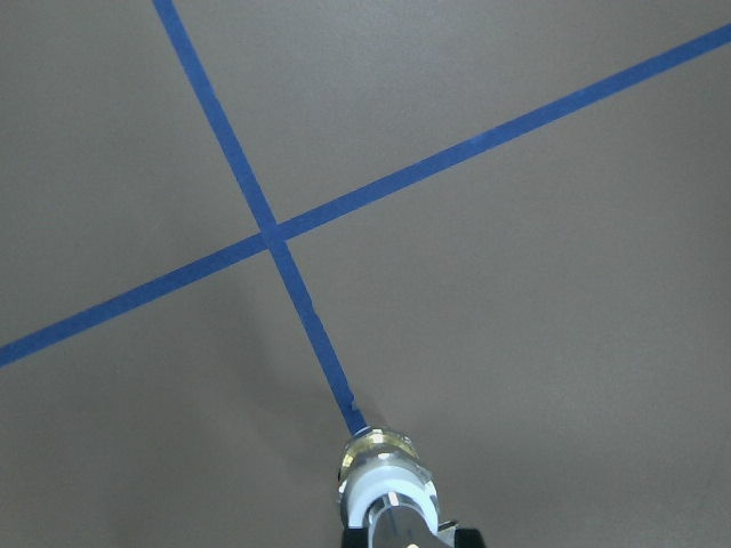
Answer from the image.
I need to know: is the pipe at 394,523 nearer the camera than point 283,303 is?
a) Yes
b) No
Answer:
a) Yes
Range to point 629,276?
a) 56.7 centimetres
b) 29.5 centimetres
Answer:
b) 29.5 centimetres
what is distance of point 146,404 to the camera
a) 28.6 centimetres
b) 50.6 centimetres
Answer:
a) 28.6 centimetres
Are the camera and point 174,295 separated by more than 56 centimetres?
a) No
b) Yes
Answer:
a) No
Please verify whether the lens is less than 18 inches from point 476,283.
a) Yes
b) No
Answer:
a) Yes
